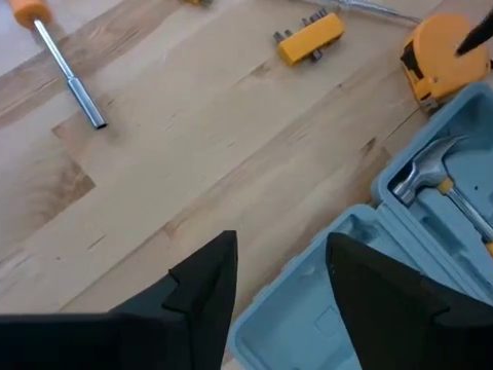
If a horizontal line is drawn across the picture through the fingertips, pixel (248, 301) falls below it.
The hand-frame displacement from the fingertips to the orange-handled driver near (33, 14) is 15 centimetres to the left, 9 centimetres up and 13 centimetres forward.
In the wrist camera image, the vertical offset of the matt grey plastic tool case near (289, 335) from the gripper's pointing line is 10 centimetres down.
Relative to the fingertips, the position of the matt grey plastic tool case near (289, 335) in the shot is lower.
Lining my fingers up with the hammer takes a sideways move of 10 centimetres to the right.
